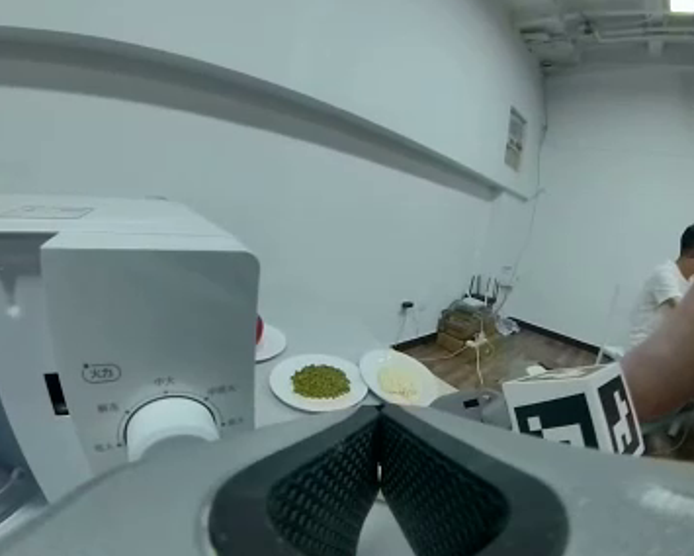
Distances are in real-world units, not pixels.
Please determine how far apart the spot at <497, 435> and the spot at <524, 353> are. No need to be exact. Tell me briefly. About 287 centimeters, straight-line.
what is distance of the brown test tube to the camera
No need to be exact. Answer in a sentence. I can't tell, because I don't see any brown test tube.
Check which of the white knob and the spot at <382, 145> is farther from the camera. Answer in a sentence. The more distant is the spot at <382, 145>.
